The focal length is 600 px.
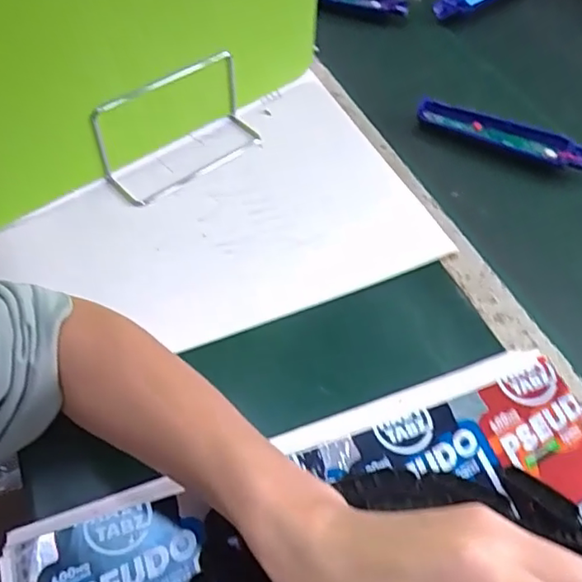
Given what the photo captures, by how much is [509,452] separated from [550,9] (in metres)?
0.668

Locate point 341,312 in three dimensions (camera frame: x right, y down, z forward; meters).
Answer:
(0.041, 0.017, 0.478)

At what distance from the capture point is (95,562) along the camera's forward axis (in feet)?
1.139

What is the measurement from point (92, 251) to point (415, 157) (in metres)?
0.338

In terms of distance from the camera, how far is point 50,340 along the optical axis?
35.8 centimetres

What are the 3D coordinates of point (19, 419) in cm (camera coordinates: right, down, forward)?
(-16.7, 7.9, 36.7)

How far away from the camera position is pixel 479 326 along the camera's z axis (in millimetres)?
466

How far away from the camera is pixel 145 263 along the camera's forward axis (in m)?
0.520

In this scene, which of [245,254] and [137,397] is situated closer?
[137,397]

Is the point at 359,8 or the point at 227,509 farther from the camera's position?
the point at 359,8

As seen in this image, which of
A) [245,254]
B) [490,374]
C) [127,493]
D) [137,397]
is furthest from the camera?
[245,254]

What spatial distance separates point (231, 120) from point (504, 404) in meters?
0.393

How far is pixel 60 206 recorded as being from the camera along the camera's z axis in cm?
54.5

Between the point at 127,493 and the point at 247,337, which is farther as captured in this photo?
the point at 247,337

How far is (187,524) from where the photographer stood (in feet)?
1.203

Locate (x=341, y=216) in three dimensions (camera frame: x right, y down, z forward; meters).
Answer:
(0.045, -0.066, 0.527)

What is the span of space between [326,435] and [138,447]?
0.128m

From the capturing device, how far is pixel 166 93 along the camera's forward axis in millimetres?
575

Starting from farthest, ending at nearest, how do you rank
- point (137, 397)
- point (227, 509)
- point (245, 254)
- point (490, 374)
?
point (245, 254), point (490, 374), point (137, 397), point (227, 509)

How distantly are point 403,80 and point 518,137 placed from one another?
299mm

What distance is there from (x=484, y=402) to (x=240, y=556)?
0.192 m

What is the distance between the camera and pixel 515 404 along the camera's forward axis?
41.2cm

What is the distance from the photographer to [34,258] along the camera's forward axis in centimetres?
53.0
